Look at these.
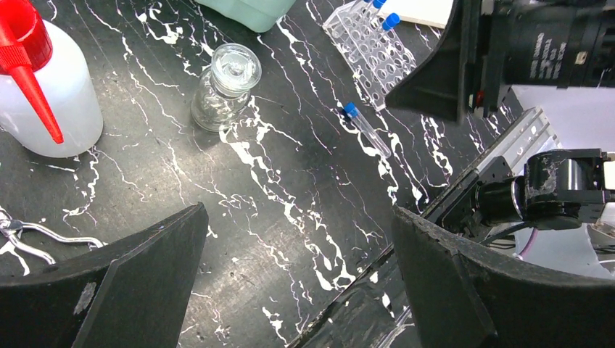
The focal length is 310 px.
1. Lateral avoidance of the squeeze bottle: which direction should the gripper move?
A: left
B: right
B
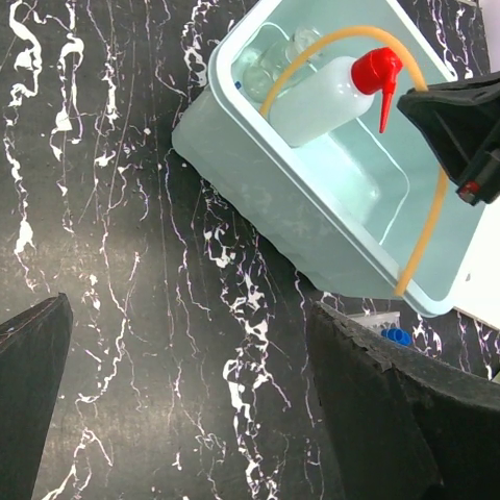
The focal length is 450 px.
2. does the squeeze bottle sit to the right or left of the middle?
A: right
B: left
A
